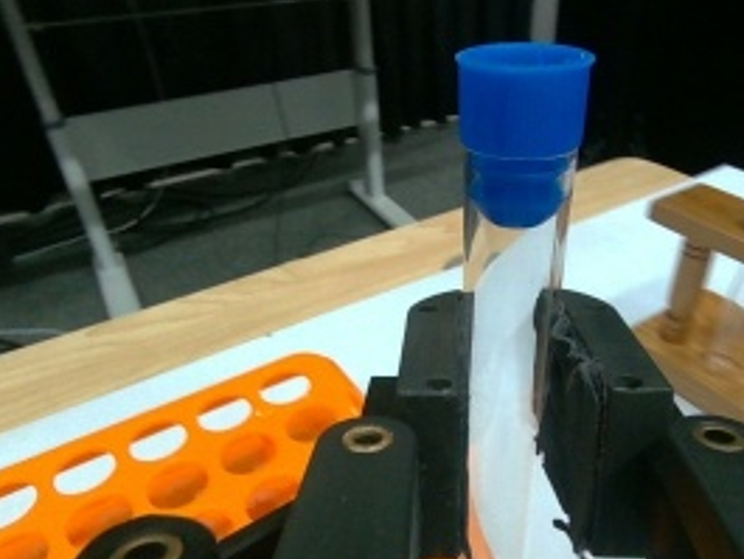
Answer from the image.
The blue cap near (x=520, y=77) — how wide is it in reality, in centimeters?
I'd estimate 1.3 centimeters.
